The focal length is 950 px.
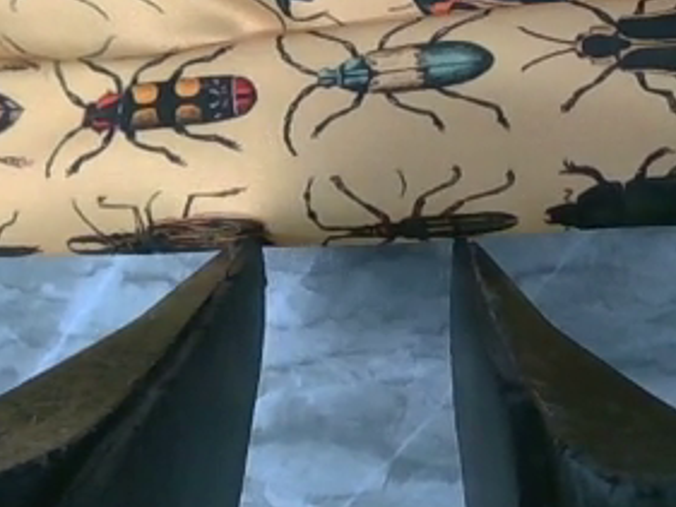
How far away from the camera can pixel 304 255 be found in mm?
167

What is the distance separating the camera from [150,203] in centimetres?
15.0

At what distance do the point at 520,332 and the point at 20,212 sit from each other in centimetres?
8.9

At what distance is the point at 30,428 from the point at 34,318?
10.6 cm

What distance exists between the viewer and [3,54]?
152mm

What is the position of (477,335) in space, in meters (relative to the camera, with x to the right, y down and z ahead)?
(0.016, 0.009, 0.112)

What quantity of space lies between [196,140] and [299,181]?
17 millimetres

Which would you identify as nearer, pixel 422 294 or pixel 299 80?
pixel 299 80

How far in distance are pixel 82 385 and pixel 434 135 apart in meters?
0.067

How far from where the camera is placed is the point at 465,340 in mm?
128

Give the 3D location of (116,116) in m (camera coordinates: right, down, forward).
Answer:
(-0.034, -0.021, 0.147)

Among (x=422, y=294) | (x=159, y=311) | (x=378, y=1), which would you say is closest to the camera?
(x=159, y=311)

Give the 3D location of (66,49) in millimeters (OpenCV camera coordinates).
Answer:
(-43, -32, 148)

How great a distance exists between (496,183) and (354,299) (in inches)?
1.56

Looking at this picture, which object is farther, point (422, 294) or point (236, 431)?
point (422, 294)

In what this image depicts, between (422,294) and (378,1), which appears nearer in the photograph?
(378,1)

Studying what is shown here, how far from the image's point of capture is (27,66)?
15.1 centimetres

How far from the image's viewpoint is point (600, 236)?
6.15 inches

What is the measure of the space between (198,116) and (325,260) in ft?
0.122

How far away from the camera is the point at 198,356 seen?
0.348 feet

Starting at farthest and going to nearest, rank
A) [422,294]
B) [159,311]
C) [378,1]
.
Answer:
[422,294] → [378,1] → [159,311]

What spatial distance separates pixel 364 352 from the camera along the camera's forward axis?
0.174 m

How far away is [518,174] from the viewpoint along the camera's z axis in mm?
140
